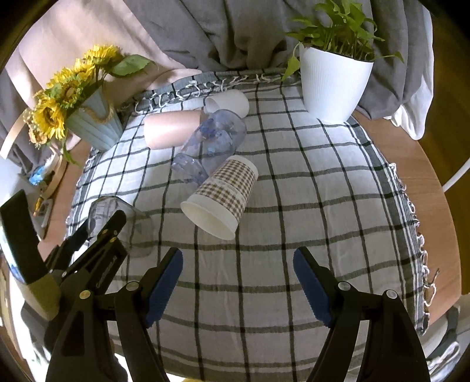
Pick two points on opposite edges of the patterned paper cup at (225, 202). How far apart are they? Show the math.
Real size ≈ 10.5 cm
Endpoints: (200, 227), (257, 172)
Apparent size = √((257 - 200)² + (227 - 172)²) = 79 px
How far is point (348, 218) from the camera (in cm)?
21.8
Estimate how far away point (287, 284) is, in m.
0.20
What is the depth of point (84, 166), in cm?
37.5
